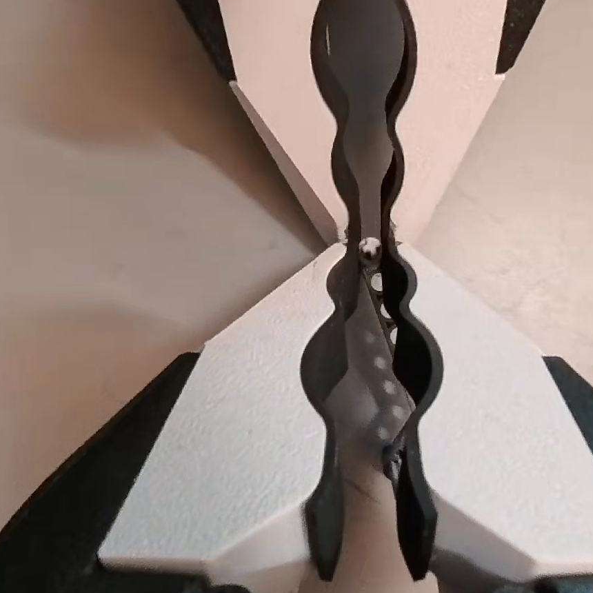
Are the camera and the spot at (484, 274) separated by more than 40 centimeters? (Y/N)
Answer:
N.
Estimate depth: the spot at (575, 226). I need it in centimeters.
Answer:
Looks like 17.0 centimeters.
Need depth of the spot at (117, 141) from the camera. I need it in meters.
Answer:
Maybe 0.183 meters.
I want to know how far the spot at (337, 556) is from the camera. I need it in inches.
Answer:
Maybe 6.6 inches.
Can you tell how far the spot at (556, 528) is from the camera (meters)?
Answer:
Close to 0.063 meters.
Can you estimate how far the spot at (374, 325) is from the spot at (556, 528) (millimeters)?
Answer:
112 millimeters or so.
